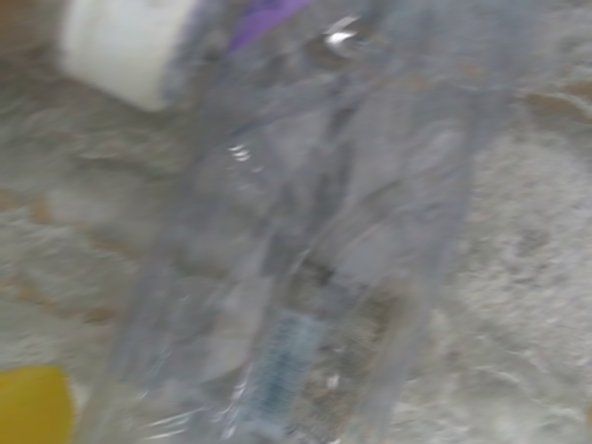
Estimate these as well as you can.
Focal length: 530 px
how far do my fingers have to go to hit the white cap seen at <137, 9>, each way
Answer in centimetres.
Left by 3.1 centimeters, up by 6.3 centimeters, forward by 1.8 centimeters.

